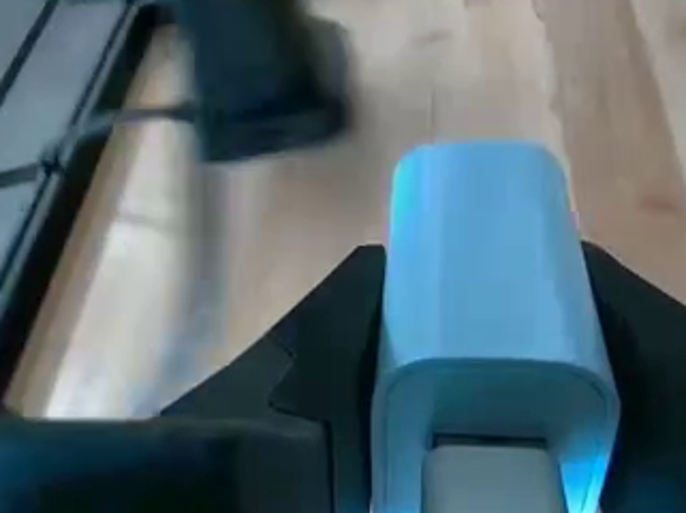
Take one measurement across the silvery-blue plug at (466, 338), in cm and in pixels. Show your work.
Real size ~ 2.4 cm
Edge pixels: (380, 337), (602, 341)
Size in the image = sqrt((602 - 380)**2 + (341 - 337)**2) = 222 px
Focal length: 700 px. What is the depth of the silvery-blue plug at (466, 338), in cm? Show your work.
Depth = focal length * real size / size in the image = 700 * 2.4 / 222 = 7.6 cm
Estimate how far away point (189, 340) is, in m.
0.310
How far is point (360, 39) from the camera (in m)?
0.406
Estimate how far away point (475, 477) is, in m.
0.069
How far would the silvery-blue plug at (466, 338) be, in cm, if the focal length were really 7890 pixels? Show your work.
Depth = focal length * real size / size in the image = 7890 * 2.4 / 222 = 85.3 cm
